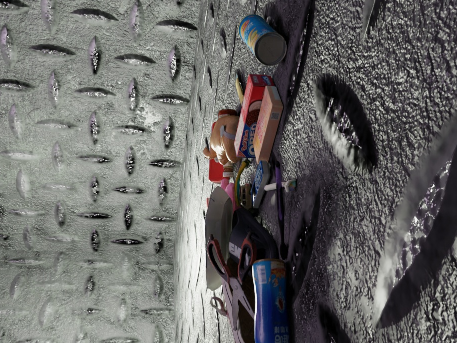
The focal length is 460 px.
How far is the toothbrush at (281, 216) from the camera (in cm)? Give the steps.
Edges: (277, 161), (284, 259)
Physical size across the line of sight ≈ 18.6 cm
Apparent size = √((284 − 277)² + (259 − 161)²) = 98 px
Depth = focal length × physical size ÷ apparent size = 460 × 18.6 ÷ 98 = 87.3 cm
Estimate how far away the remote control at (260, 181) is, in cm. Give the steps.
Edges: (266, 161), (253, 207)
Physical size across the line of sight ≈ 11.1 cm
Apparent size = √((266 − 253)² + (207 − 161)²) = 48 px
Depth = focal length × physical size ÷ apparent size = 460 × 11.1 ÷ 48 = 106.4 cm
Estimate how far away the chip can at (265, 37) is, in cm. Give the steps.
Edges: (241, 20), (282, 60)
Physical size across the line of sight ≈ 12.8 cm
Apparent size = √((282 − 241)² + (60 − 20)²) = 57 px
Depth = focal length × physical size ÷ apparent size = 460 × 12.8 ÷ 57 = 103.3 cm
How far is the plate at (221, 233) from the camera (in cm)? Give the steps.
Edges: (220, 187), (212, 290)
Physical size across the line of sight ≈ 25.5 cm
Apparent size = √((220 − 212)² + (290 − 187)²) = 103 px
Depth = focal length × physical size ÷ apparent size = 460 × 25.5 ÷ 103 = 113.9 cm
